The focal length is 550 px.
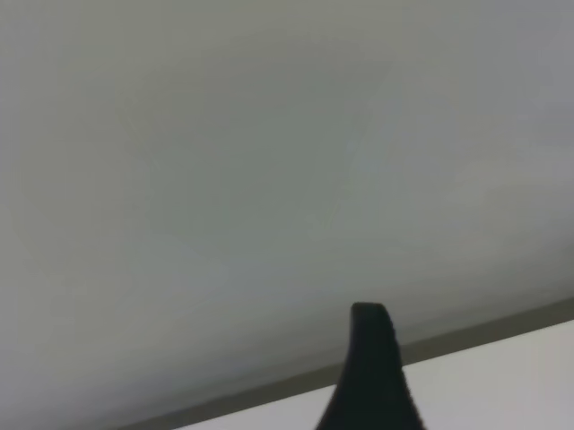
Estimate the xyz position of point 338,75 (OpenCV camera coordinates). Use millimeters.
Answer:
(26, -85, 318)

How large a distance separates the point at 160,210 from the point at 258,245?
0.077 m

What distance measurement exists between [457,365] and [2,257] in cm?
34.8

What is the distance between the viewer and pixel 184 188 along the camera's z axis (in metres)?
0.355

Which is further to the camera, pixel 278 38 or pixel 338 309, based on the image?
pixel 338 309

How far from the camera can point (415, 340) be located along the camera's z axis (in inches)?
19.57

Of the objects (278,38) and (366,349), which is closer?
(366,349)

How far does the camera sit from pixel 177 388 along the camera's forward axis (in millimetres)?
507

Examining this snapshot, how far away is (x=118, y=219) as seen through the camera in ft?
1.191

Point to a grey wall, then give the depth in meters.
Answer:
(269, 179), 0.362 meters

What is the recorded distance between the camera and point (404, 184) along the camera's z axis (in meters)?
0.384

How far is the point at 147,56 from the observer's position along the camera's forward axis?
29.2cm

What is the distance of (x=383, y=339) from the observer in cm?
10.8

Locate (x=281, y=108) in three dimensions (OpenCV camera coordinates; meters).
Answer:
(-0.007, -0.067, 0.327)

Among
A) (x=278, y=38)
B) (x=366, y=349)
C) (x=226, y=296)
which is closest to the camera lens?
(x=366, y=349)

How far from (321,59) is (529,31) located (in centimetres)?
12.0

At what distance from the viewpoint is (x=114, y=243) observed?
0.376m

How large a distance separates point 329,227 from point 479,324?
19.2cm
